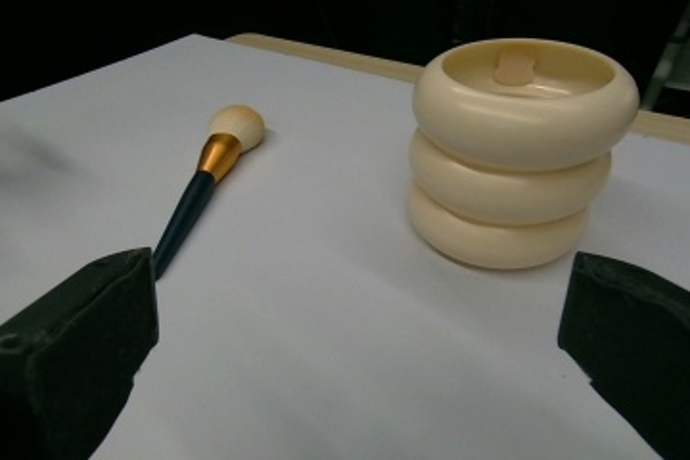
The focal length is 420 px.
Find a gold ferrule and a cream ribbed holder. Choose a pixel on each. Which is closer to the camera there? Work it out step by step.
Gold ferrule: at (221, 150), depth ≈ 32.5 cm
Cream ribbed holder: at (526, 100), depth ≈ 17.9 cm
Depths: 17.9 < 32.5
Answer: cream ribbed holder
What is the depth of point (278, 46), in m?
0.622
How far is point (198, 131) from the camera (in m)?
0.396
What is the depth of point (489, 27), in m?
1.565
